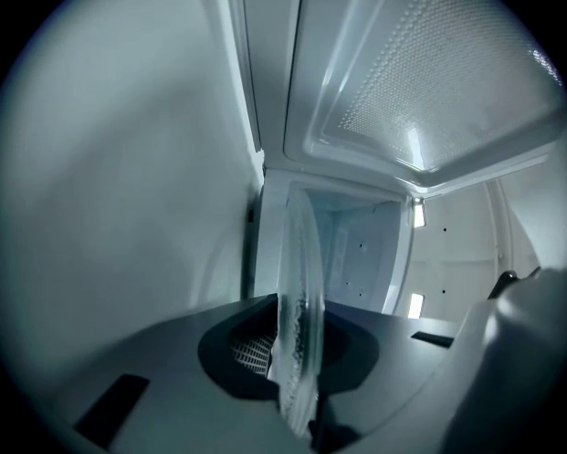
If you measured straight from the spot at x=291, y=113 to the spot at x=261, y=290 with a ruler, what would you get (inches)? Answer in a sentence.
distance from the spot at x=291, y=113 to the spot at x=261, y=290 is roughly 6.9 inches

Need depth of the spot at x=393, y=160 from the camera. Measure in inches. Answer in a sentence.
Measured from the camera, the spot at x=393, y=160 is 4.2 inches away.

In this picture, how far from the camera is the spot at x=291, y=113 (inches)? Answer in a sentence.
The range from the camera to the spot at x=291, y=113 is 2.9 inches.

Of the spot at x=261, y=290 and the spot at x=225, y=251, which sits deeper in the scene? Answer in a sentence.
In terms of distance to the camera, between the spot at x=261, y=290 and the spot at x=225, y=251 the larger belongs to the spot at x=261, y=290.

